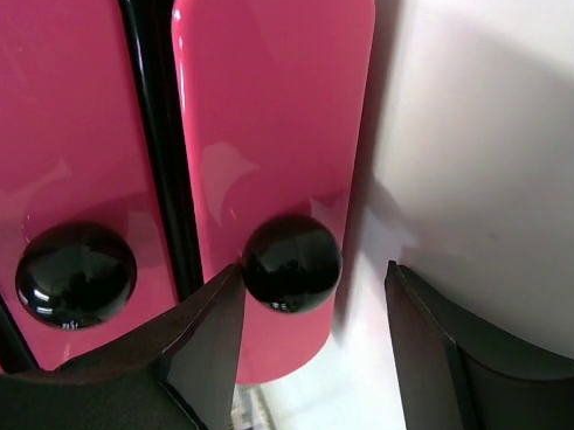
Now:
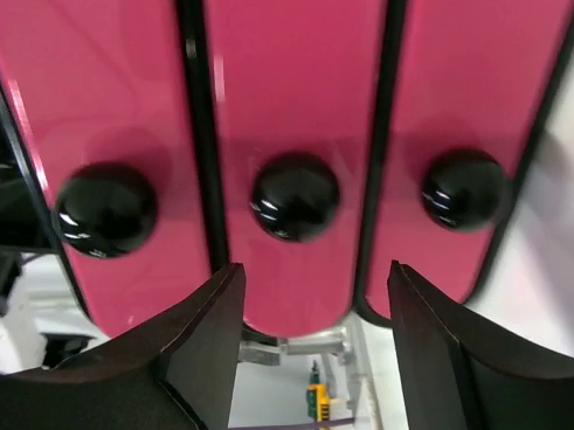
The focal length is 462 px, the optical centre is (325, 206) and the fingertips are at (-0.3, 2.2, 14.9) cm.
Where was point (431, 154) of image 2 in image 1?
[253, 223]
